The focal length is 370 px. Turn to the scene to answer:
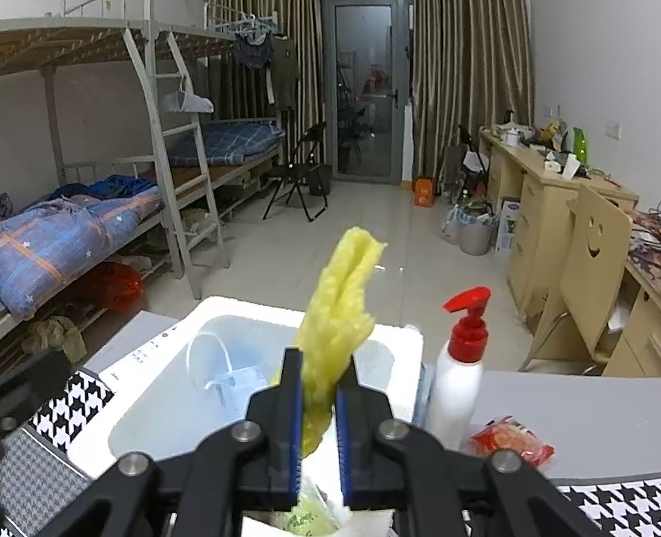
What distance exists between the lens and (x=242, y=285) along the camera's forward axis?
78.31 inches

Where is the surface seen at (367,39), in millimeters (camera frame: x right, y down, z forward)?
(376, -2230, 3096)

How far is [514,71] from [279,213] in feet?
8.280

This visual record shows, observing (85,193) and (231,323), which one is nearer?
(231,323)

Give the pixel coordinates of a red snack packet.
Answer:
(512,441)

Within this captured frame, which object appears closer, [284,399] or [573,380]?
[284,399]

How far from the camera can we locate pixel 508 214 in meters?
2.172

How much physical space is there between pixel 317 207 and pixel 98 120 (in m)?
1.936

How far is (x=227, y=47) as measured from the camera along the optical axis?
2495 millimetres

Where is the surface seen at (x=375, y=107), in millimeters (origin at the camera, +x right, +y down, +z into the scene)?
(449, -1590, 3395)

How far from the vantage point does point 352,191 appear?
3.508m

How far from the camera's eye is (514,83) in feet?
9.136

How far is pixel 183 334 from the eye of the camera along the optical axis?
0.242m

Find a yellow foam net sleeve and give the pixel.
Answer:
(338, 312)

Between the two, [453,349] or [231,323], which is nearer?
[453,349]

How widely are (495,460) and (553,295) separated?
1432 millimetres

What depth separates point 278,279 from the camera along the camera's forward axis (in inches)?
80.72

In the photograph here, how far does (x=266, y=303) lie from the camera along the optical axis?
184.6 centimetres

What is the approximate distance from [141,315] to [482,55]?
3.457 metres
